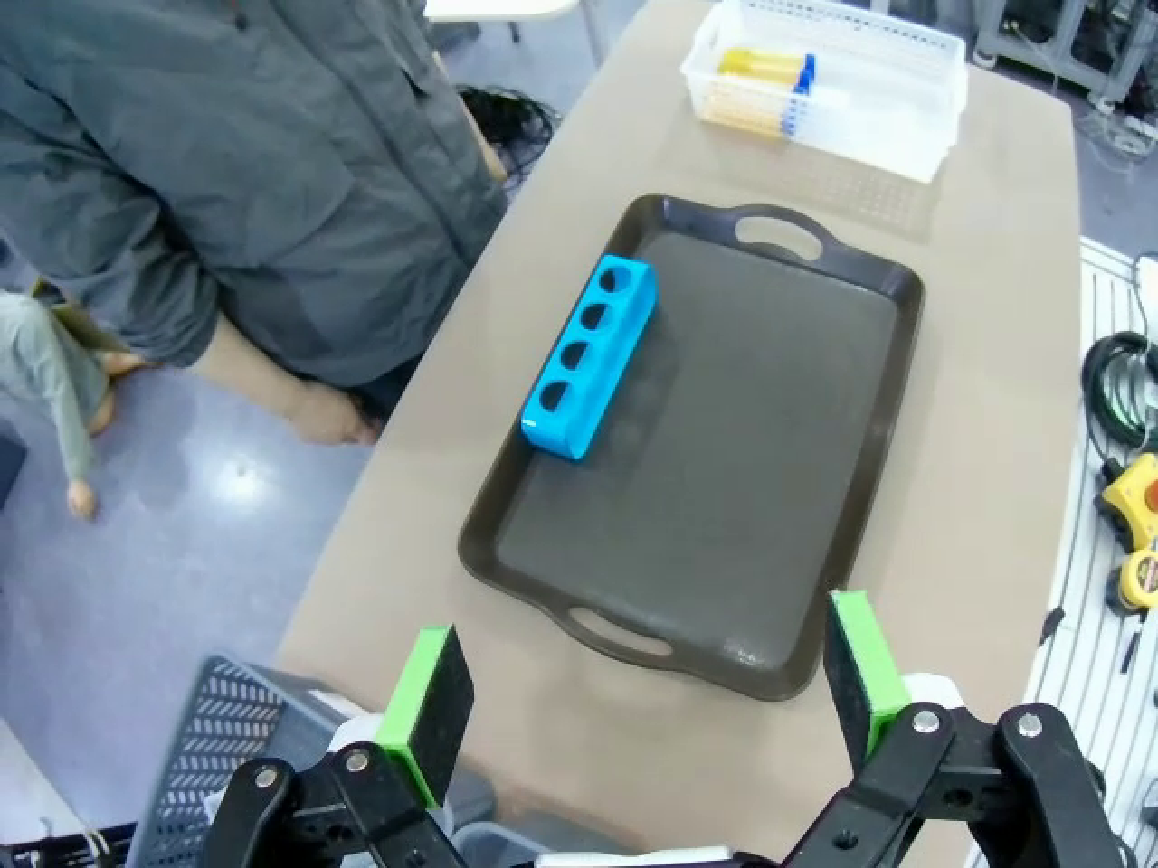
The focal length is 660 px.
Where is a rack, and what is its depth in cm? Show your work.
Location: (587, 355)
Endpoints: (546, 449), (635, 261)
Span in pixels = √((635 - 546)² + (449 - 261)²) = 208 px
Real span ≈ 17.2 cm
Distance = focal length · real span / span in pixels = 660 · 17.2 / 208 = 54.6 cm
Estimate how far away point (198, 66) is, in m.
0.38
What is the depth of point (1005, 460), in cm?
48.1
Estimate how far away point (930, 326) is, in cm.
53.5
